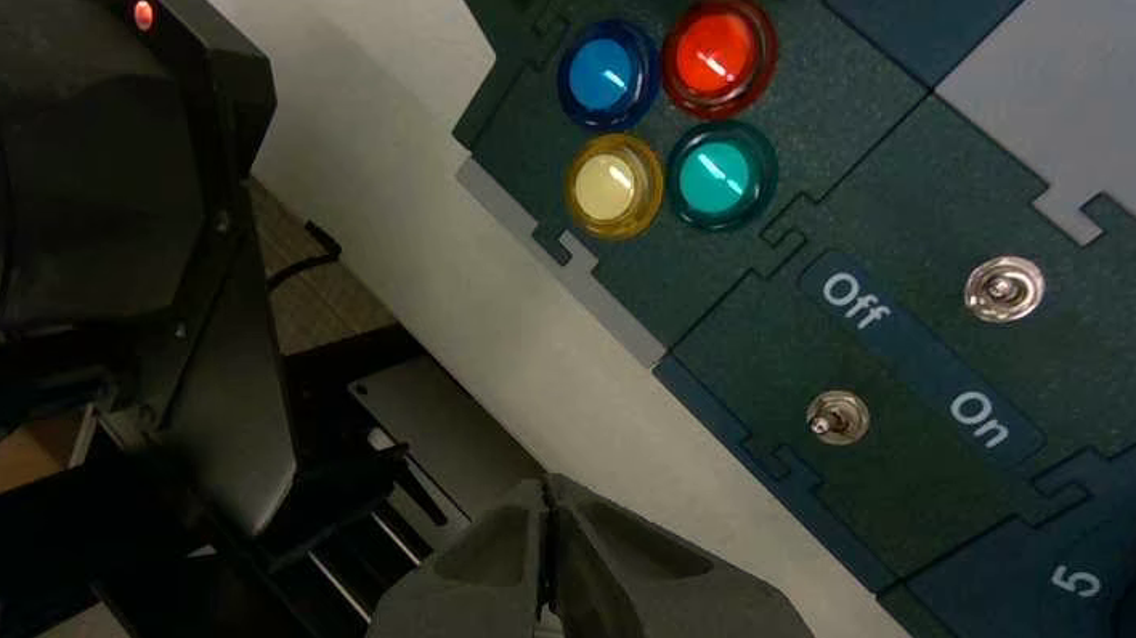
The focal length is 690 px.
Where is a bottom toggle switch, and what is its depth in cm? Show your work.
Pixel: (838, 417)
Edges: (838, 390), (838, 444)
Size in the image = 444 − 390 = 54 px
True size ≈ 1.7 cm
Distance from the camera = focal length × true size ÷ size in the image = 690 × 1.7 ÷ 54 = 21.7 cm
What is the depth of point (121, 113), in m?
0.248
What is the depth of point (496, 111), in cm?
23.7
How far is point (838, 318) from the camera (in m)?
0.200
